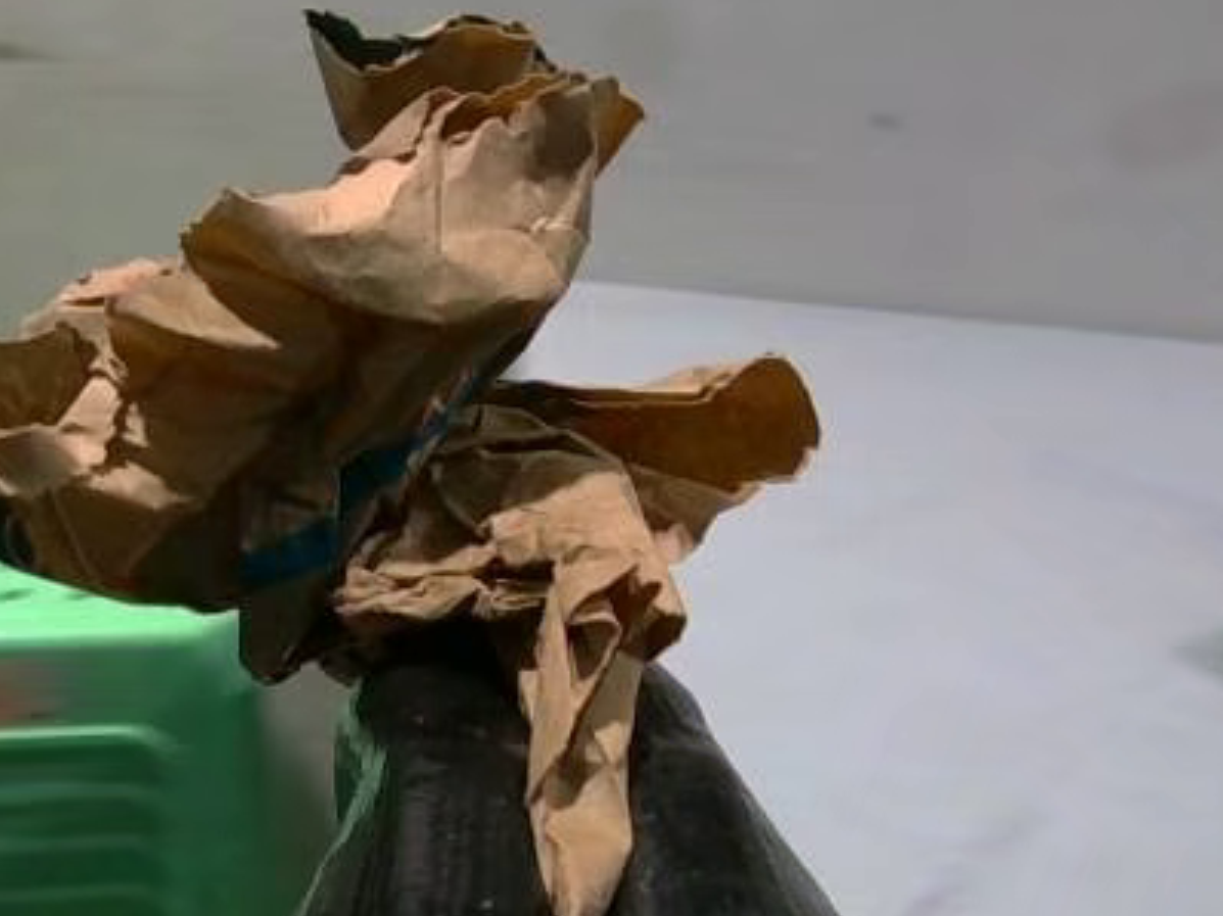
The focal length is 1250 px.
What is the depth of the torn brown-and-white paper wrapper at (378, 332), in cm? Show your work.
True size: about 5.3 cm
Opposite edges: (198, 608), (554, 65)
Size in the image = sqrt((554 - 198)^2 + (608 - 65)^2) = 649 px
Depth = focal length * true size / size in the image = 1250 * 5.3 / 649 = 10.2 cm
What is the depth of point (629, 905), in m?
0.062
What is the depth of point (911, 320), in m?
0.858
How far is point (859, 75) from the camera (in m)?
0.843
